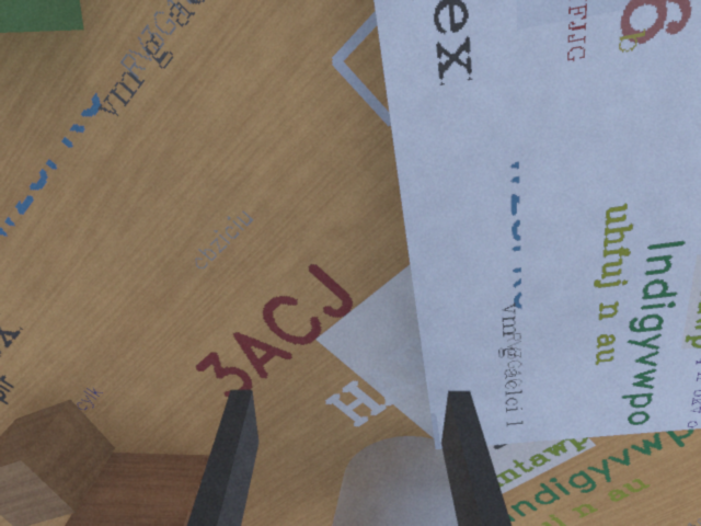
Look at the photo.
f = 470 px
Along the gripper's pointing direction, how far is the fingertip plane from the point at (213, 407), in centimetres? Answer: roughly 4.1 centimetres
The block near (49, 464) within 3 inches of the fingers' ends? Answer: no
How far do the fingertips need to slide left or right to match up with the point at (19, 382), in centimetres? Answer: left by 12.8 centimetres
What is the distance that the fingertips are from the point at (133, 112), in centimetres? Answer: roughly 10.3 centimetres
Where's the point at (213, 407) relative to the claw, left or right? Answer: left
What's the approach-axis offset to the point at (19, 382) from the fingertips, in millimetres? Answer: roughly 45 millimetres
